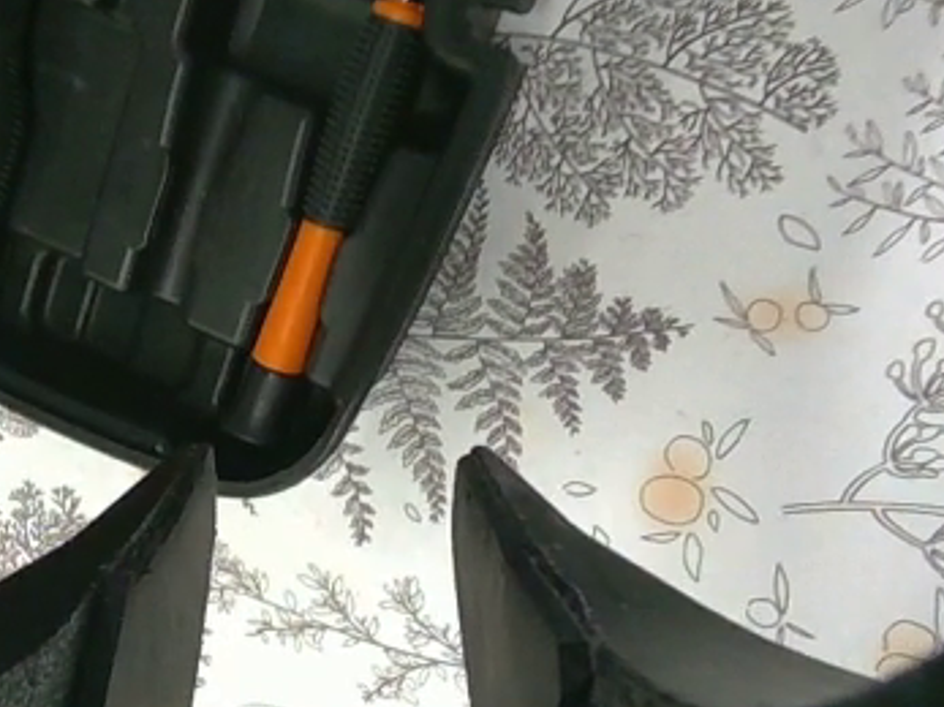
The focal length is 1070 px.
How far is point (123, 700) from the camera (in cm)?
9.0
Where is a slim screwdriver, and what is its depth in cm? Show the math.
Pixel: (376, 85)
Opposite edges: (328, 114), (393, 141)
Apparent size = sqrt((393 - 328)^2 + (141 - 114)^2) = 70 px
Physical size: about 1.4 cm
Distance = focal length * physical size / apparent size = 1070 * 1.4 / 70 = 21.4 cm
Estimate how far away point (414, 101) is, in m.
0.206
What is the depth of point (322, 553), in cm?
25.6
